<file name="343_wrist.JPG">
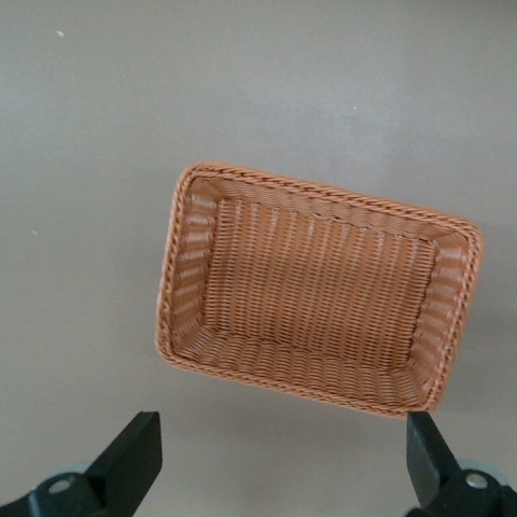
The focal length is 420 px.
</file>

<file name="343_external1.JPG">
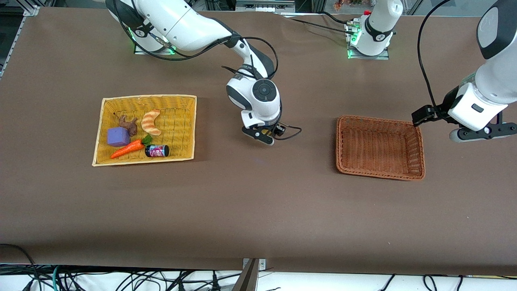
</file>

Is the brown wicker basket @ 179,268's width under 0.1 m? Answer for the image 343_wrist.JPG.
no
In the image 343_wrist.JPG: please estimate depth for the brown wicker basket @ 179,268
Around 0.480 m.
